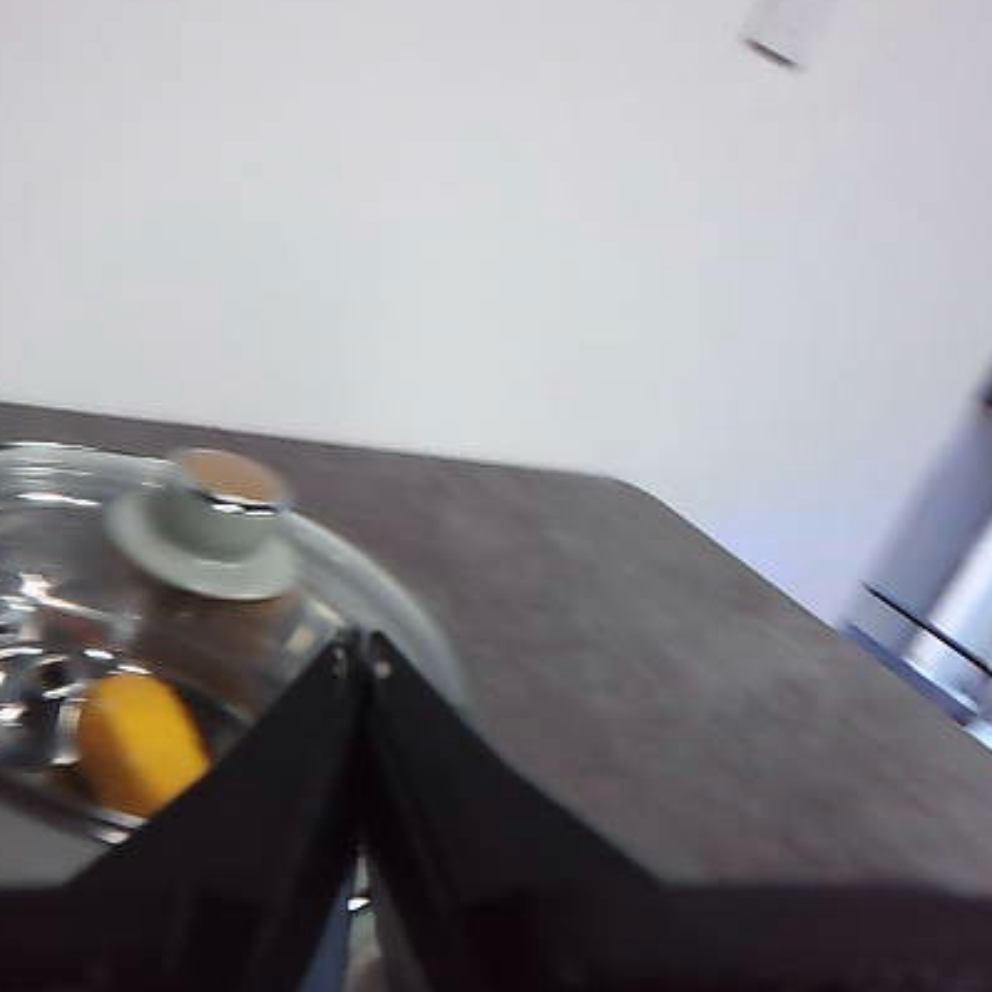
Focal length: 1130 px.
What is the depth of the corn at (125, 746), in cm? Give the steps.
True size ≈ 4.6 cm
Edges: (80, 771), (189, 712)
Size in pixels = √((189 - 80)² + (771 - 712)²) = 124 px
Depth = focal length × true size / size in pixels = 1130 × 4.6 / 124 = 41.9 cm
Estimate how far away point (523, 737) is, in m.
0.69
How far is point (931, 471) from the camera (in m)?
1.64
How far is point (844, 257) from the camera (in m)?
1.27
